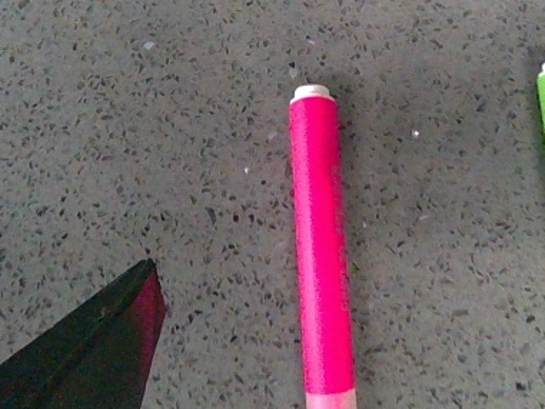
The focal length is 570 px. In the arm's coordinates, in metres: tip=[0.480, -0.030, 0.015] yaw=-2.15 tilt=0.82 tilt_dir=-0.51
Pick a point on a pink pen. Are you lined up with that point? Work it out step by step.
Pink pen: pixel (319, 243)
Going straight down, the gripper lands at: (383, 298)
Gap right in the image: about -0.018 m
Gap up in the image: about 0.015 m
Image right, in the arm's axes = (cos(yaw), sin(yaw)) = (cos(-2.15), sin(-2.15)) = (-0.547, -0.837)
Image up, in the arm's axes = (-sin(yaw), cos(yaw)) = (0.837, -0.547)
Move = gap right * image right + gap up * image up = -0.018 * (-0.547, -0.837) + 0.015 * (0.837, -0.547) = (0.022, 0.007) m
New position = tip + move = (0.480, -0.030) + (0.022, 0.007) = (0.502, -0.023) m
Length of the move = sqrt(0.022^2 + 0.007^2) = 0.023 m
Lined up (within 0.02 m)? 0.023 >= 0.02, so no
